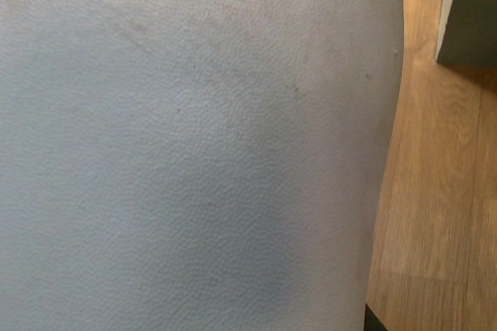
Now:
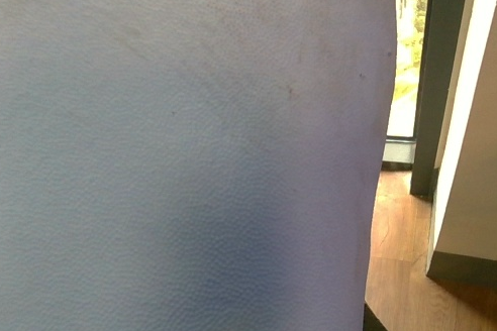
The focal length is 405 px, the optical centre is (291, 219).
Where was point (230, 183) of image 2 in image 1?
moved
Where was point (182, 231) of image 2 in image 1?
moved
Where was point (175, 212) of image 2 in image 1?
moved
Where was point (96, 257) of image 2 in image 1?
moved
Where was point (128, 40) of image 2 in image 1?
moved
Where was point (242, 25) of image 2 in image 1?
moved
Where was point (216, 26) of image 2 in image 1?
moved
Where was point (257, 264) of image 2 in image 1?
moved
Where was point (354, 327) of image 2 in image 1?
on the gripper
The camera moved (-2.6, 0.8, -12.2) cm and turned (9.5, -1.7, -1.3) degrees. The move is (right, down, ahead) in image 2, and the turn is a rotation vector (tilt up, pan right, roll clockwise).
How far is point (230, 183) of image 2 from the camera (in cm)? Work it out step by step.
Match in image 1: it moved, so can't triangulate
Depth by eye ≈ 6.2 cm
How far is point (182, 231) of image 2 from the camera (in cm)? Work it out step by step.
Match in image 1: it moved, so can't triangulate
Depth by eye ≈ 6.2 cm
